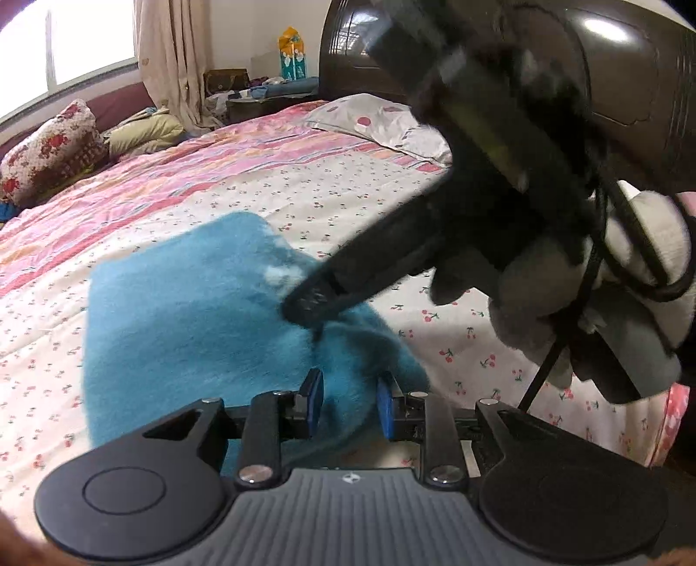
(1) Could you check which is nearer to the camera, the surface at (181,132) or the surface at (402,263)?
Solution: The surface at (402,263)
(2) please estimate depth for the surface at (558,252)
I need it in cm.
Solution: About 9.2 centimetres
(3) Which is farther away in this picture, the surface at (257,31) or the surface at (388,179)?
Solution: The surface at (257,31)
